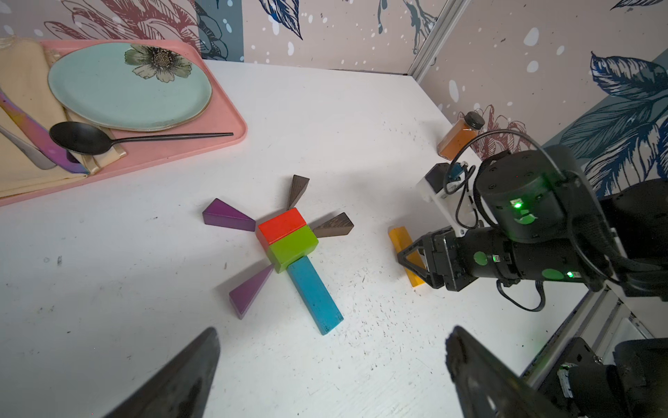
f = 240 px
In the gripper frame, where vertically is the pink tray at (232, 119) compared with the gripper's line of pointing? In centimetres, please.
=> up: 2.6
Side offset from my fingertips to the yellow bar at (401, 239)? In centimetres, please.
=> right: 11.4
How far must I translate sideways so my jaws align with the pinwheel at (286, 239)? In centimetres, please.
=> left: 6.0
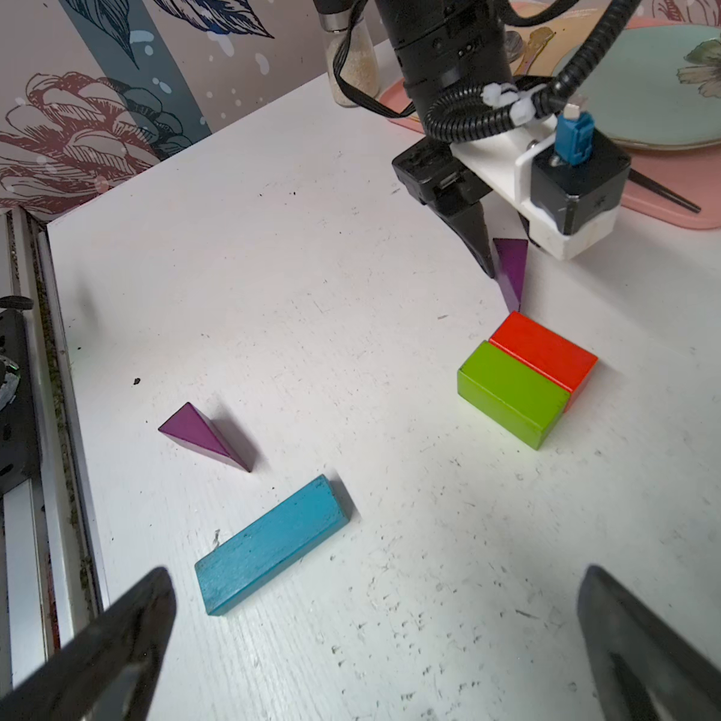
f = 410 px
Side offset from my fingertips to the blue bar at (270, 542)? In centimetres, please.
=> left: 6.4
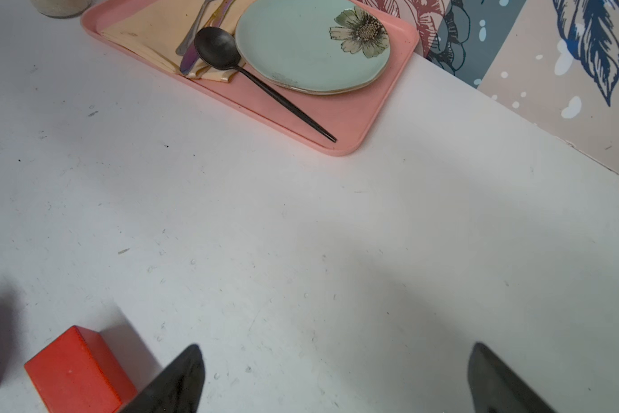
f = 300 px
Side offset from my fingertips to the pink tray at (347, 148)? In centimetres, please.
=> right: 0.8
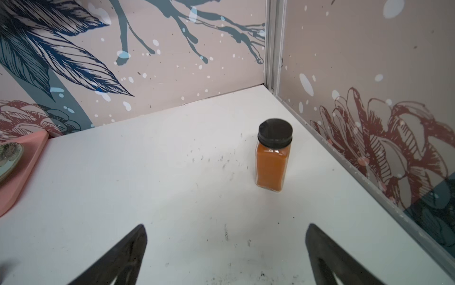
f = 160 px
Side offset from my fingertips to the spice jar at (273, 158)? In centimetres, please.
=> right: 5.9
